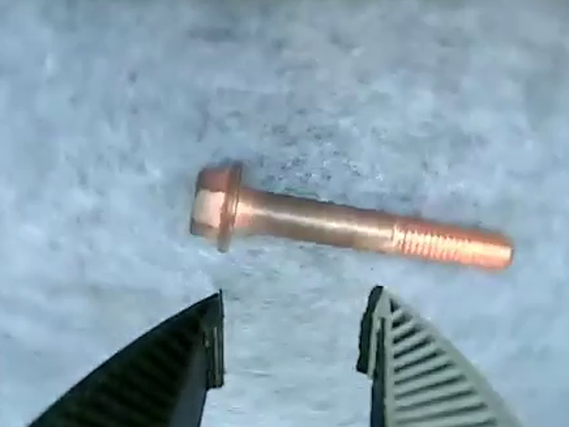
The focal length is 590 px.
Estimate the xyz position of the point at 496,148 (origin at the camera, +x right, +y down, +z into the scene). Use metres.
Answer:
(0.044, -0.014, 0.125)

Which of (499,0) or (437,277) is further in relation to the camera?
(437,277)

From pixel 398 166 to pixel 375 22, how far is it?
0.033 metres

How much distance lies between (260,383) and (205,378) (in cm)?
7.2

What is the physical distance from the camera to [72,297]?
0.544ft

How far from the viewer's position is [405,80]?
0.117m

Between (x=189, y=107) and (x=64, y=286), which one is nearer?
(x=189, y=107)

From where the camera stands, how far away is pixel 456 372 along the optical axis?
0.102m

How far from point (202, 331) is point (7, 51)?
0.069 meters

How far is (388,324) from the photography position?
114 mm

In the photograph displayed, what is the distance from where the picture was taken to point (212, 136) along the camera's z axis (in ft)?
0.420

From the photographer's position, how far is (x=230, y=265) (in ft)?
0.502

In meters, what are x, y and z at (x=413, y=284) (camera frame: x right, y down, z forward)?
(0.033, 0.018, 0.152)

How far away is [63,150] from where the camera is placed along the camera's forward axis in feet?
0.436

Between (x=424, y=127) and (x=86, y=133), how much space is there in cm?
7.3

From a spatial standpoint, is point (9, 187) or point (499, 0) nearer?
point (499, 0)

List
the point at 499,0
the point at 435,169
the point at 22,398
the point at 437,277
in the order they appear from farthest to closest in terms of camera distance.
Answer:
the point at 22,398, the point at 437,277, the point at 435,169, the point at 499,0

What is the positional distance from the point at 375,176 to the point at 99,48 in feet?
0.210

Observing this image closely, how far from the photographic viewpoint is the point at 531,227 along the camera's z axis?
0.137 meters

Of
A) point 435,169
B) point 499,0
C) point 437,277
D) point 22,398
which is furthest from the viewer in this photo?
point 22,398

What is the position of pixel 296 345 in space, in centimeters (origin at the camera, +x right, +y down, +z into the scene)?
(0.4, 3.8, 17.1)

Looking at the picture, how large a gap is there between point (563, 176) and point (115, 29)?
97 mm

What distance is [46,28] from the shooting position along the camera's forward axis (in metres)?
0.114
